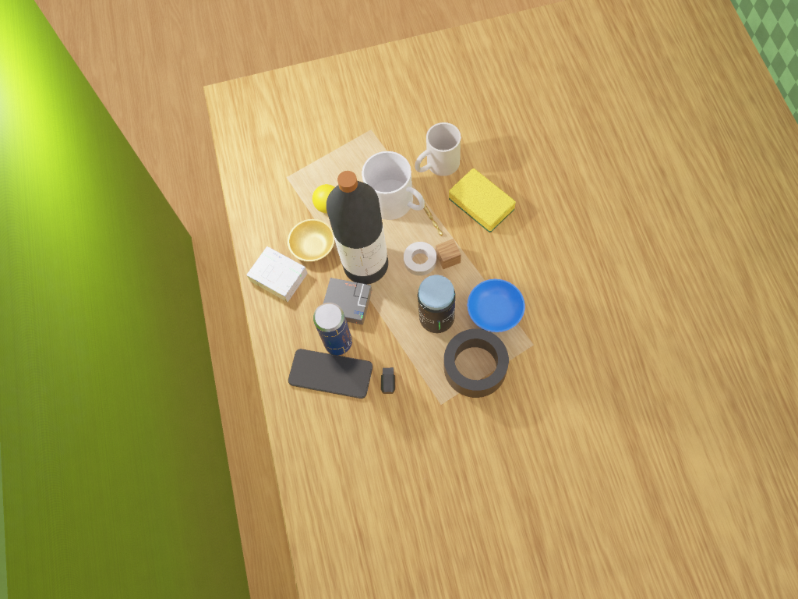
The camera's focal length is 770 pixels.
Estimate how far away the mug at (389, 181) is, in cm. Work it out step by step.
True span ≈ 12.8 cm
Edges: (378, 152), (403, 214)
Span in pixels = √((403 - 378)² + (214 - 152)²) = 67 px
Distance from the camera = focal length × true span / span in pixels = 770 × 12.8 / 67 = 147.1 cm
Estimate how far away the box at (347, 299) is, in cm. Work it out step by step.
True span ≈ 8.2 cm
Edges: (325, 294), (367, 305)
Span in pixels = √((367 - 325)² + (305 - 294)²) = 43 px
Distance from the camera = focal length × true span / span in pixels = 770 × 8.2 / 43 = 146.8 cm
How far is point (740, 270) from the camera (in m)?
1.44
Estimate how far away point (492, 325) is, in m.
1.42
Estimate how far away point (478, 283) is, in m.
1.46
